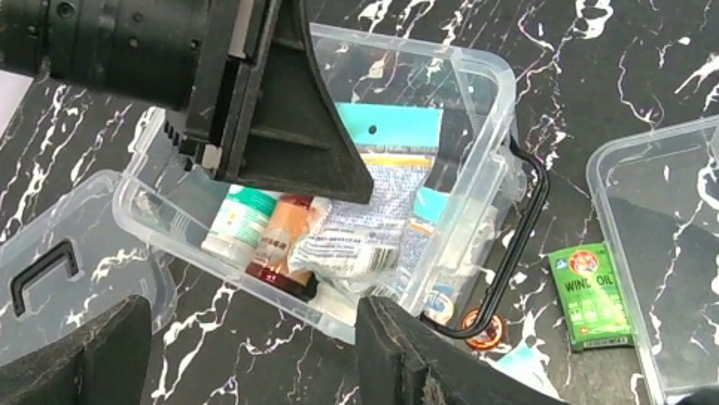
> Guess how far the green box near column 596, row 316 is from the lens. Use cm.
Estimated at 32.6cm.
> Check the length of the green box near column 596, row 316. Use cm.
Roughly 5.9cm.
